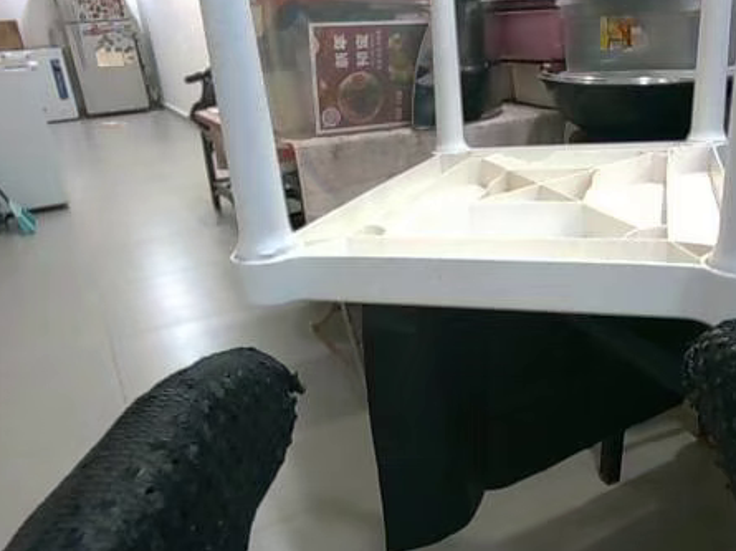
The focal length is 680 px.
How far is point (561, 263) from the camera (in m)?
0.43
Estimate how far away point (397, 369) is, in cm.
87.0
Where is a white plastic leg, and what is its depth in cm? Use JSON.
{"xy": [237, 111], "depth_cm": 46.4}
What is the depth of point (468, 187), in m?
0.80
